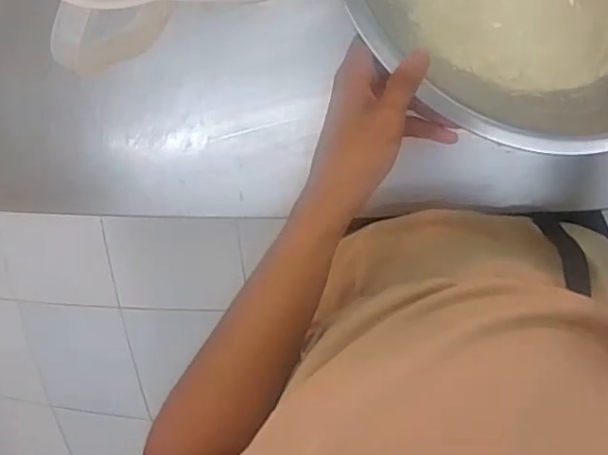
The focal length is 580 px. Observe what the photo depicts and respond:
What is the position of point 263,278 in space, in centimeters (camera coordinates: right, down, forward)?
(-2.8, 3.5, 39.4)

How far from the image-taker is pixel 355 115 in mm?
382

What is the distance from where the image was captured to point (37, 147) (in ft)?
2.044

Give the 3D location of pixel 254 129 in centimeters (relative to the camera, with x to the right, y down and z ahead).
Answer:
(-4.9, -9.5, 56.5)

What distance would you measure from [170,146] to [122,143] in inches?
2.26

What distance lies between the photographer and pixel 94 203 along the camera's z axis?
63.2cm

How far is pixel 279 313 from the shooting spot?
381 mm

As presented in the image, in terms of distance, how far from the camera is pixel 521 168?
695 mm

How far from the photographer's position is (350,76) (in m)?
0.394

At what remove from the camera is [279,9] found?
525 millimetres

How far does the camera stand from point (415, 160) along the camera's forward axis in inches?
30.03

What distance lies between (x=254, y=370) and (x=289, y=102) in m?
0.276

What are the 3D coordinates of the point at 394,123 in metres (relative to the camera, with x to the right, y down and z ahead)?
(0.060, -0.070, 0.381)

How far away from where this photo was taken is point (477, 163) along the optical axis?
2.380ft
